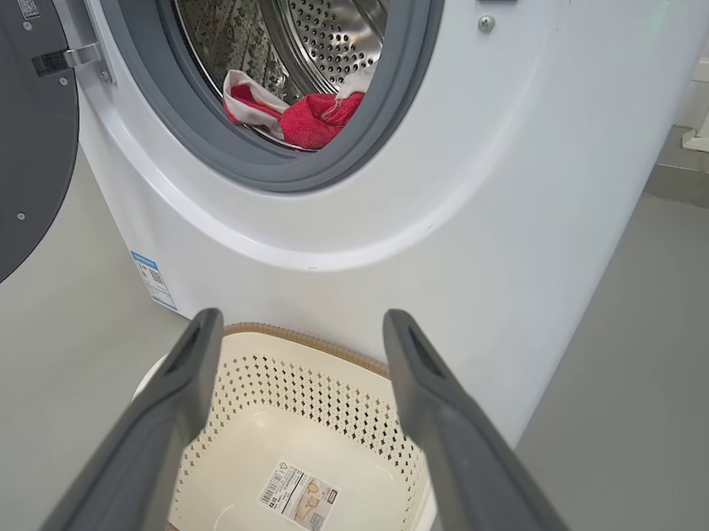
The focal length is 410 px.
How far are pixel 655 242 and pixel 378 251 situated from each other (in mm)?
704

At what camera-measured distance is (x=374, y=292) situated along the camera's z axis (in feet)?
1.29

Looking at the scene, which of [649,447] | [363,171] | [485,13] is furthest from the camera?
[649,447]

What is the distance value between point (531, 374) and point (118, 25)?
0.51 metres

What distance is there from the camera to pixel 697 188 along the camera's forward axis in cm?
89.7

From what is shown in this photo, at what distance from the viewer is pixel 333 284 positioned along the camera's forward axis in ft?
1.36

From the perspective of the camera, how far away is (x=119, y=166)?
489 mm

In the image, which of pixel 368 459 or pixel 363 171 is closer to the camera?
pixel 363 171

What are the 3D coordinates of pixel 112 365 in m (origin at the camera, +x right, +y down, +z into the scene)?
(-0.395, 0.167, 0.613)

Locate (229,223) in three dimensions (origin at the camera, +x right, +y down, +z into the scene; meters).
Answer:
(-0.151, -0.051, 0.472)

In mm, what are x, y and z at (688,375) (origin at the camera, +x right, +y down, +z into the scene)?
(444, 147, 605)

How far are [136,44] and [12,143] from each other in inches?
6.65

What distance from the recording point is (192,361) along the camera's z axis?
0.08 metres

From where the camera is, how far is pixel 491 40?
24.5 cm

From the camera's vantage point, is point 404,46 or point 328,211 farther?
point 328,211

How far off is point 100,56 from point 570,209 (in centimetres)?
47.7

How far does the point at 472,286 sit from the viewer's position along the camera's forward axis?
1.101 ft

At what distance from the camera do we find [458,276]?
33.7 centimetres

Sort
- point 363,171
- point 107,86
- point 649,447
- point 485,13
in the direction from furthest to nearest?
point 649,447 > point 107,86 > point 363,171 > point 485,13

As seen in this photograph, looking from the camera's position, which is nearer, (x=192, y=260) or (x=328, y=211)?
(x=328, y=211)

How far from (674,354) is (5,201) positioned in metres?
0.89

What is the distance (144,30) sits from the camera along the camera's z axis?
1.267 feet

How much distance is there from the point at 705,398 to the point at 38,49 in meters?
0.89
